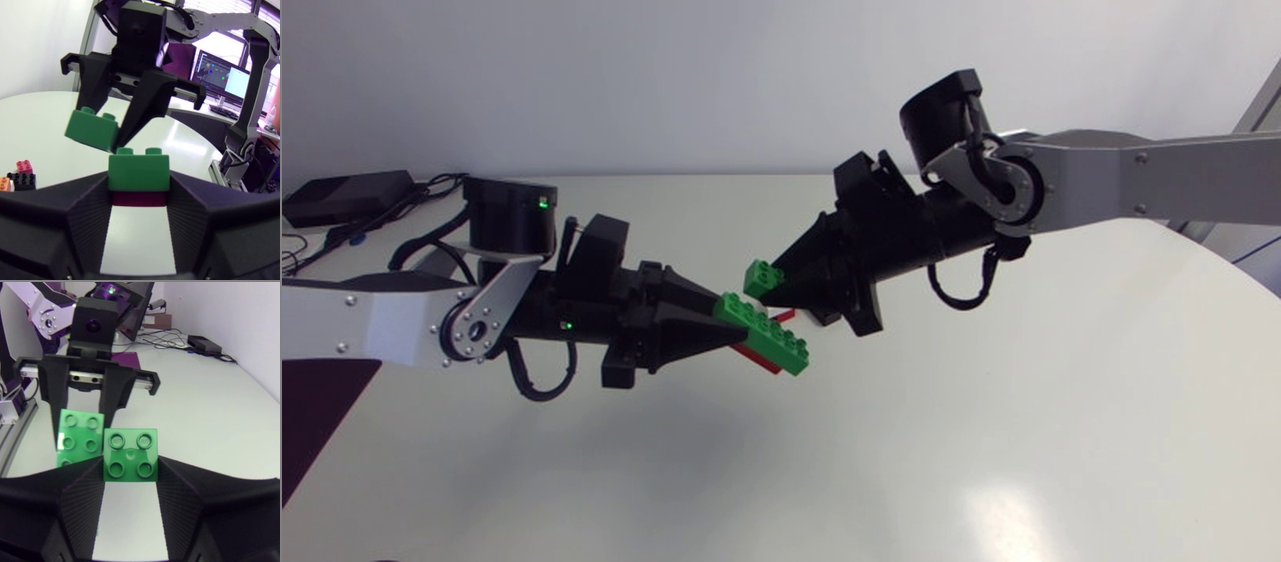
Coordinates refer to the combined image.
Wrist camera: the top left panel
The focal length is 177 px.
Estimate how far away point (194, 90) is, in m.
0.17
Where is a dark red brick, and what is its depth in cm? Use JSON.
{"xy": [140, 200], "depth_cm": 9.4}
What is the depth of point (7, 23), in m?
0.49
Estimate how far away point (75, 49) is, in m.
1.15
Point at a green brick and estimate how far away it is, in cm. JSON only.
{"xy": [140, 169], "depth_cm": 9.1}
